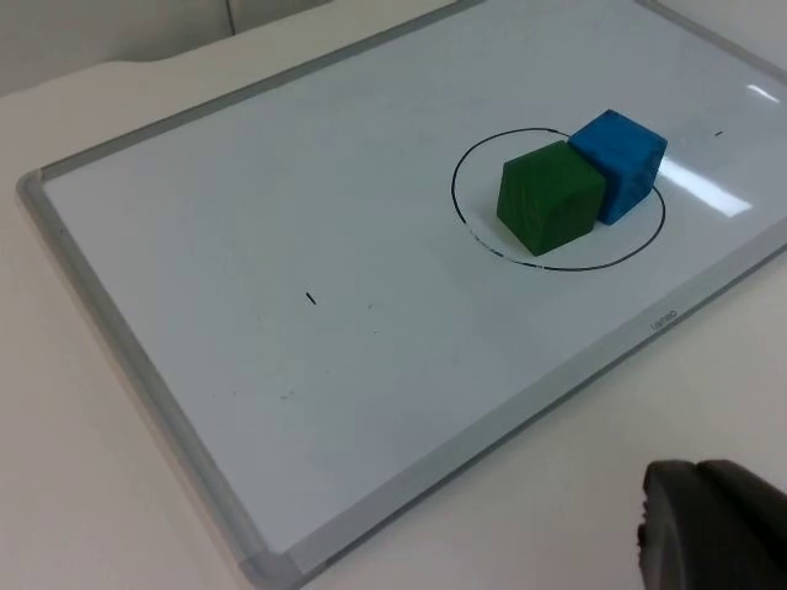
* **the blue cube @ (624, 150)–the green cube @ (550, 199) distance (cm):** 7.1
* **breadth of the green cube @ (550, 199) (cm):** 7.3
* **the blue cube @ (624, 150) depth from viewpoint (cm):** 51.0
* **measured depth of the green cube @ (550, 199) (cm):** 48.4
